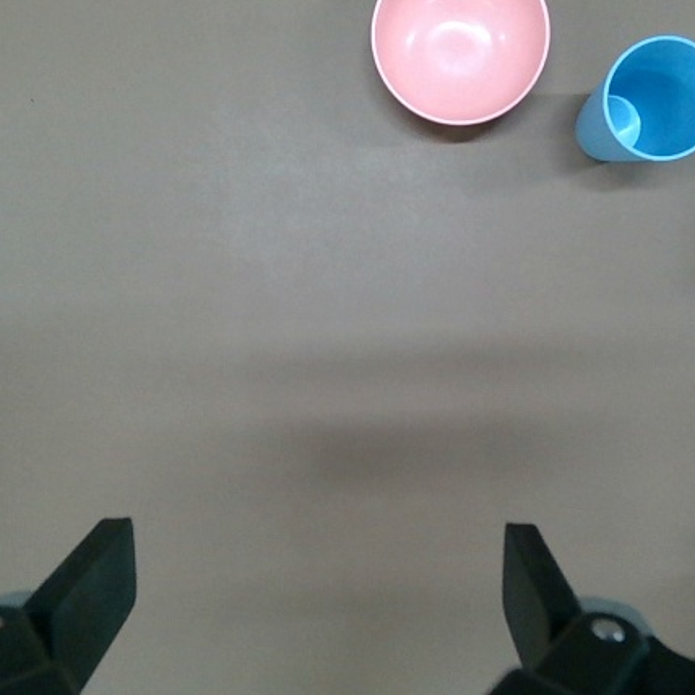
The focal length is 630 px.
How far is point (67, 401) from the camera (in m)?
0.56
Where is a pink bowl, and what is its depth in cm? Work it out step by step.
Location: (461, 17)
Edges: (372, 33), (549, 33)
Size in pixels = 549 - 372 = 177 px
Physical size ≈ 13.5 cm
Depth = focal length * physical size / size in pixels = 630 * 13.5 / 177 = 48.1 cm
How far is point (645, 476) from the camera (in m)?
0.56
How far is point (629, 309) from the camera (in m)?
0.54
